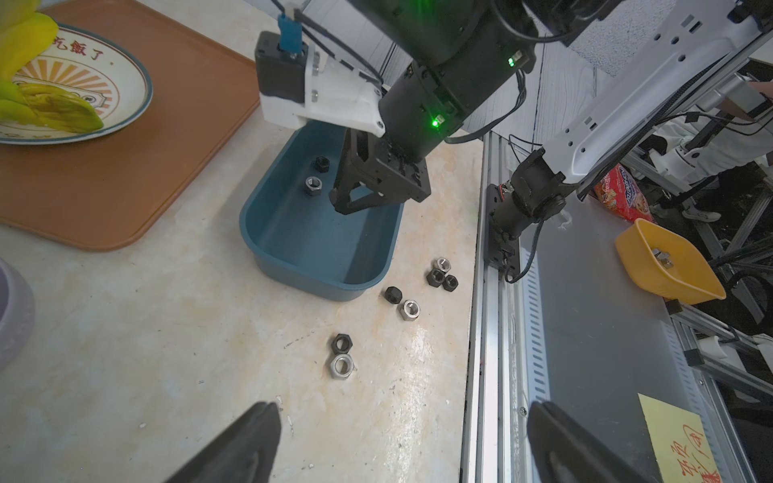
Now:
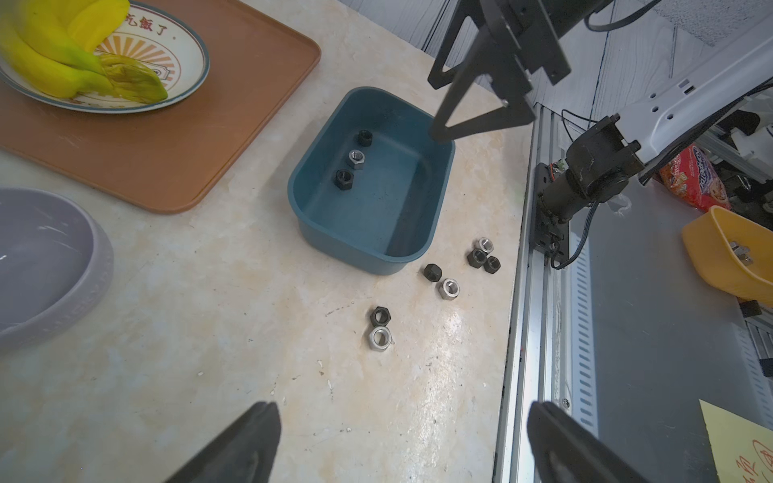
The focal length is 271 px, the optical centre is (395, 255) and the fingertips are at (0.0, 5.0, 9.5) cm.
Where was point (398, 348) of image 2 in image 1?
[361, 375]
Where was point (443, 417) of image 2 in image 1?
[408, 440]
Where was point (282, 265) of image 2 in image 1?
[236, 299]
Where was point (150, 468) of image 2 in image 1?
out of view
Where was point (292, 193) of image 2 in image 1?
[244, 225]
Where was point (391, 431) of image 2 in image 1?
[355, 461]
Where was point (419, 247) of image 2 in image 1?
[377, 273]
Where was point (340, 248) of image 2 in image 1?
[297, 279]
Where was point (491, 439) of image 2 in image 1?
[455, 456]
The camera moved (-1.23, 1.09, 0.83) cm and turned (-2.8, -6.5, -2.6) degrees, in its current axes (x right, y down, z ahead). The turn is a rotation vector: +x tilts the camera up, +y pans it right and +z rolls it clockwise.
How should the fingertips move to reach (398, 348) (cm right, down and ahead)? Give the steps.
Same point in image 1: (361, 375)
Lens distortion: small, but non-square pixels can throw off triangulation
Estimated depth ≈ 30.2 cm
Right of the camera ≈ 0.3 cm
Down from the camera ≈ 9.7 cm
From the fingertips = (right, down, depth) - fingertips = (0.3, 9.7, 30.2) - (0.0, 5.0, 9.5) = (0.3, 4.7, 20.7) cm
If I closed now, would that point be between the fingertips? no
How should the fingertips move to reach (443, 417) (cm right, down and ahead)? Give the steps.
Same point in image 1: (408, 440)
Lens distortion: small, but non-square pixels can throw off triangulation
Estimated depth ≈ 28.6 cm
Right of the camera ≈ 5.0 cm
Down from the camera ≈ 15.9 cm
From the fingertips = (right, down, depth) - fingertips = (5.0, 15.9, 28.6) - (0.0, 5.0, 9.5) = (5.0, 10.9, 19.1) cm
If I closed now, would that point be between the fingertips? no
